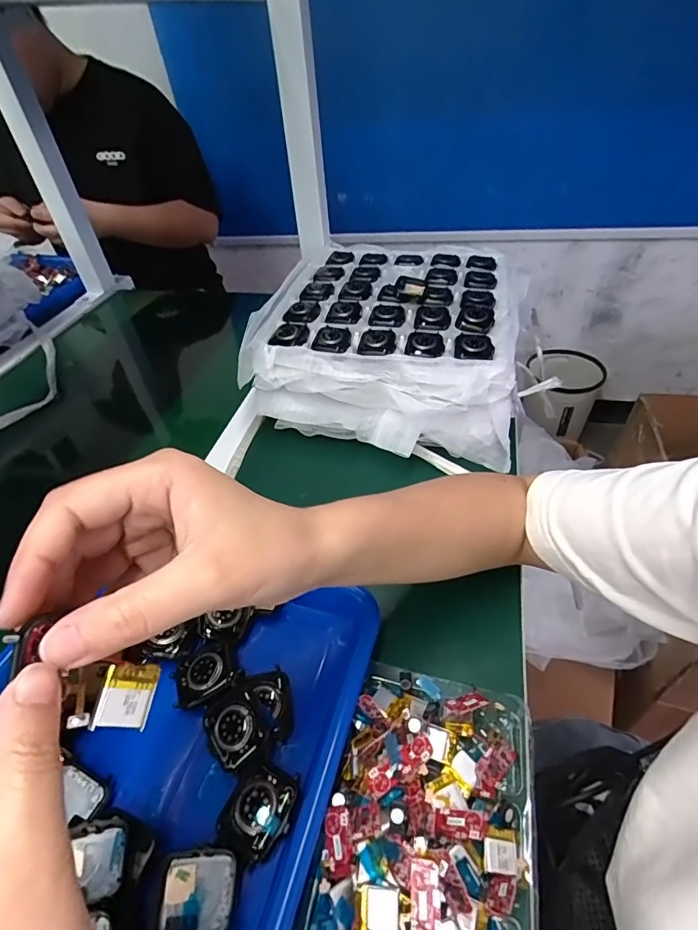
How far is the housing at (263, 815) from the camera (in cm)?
26.3
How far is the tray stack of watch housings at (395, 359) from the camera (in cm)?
54.5
